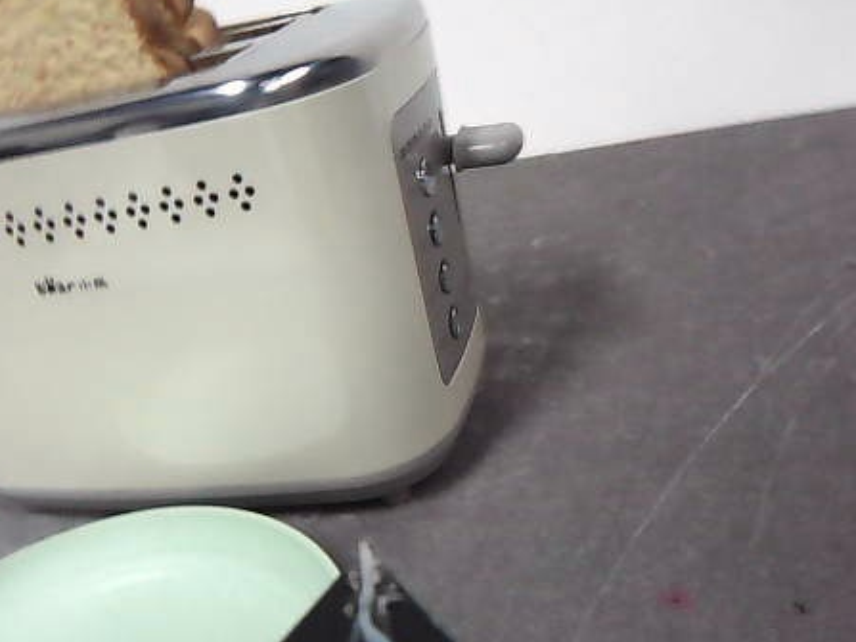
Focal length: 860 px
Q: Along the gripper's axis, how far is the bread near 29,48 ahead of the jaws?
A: 245 mm.
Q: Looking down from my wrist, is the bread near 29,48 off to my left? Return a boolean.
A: True
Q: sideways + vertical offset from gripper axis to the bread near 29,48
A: Left 127 mm, up 87 mm.
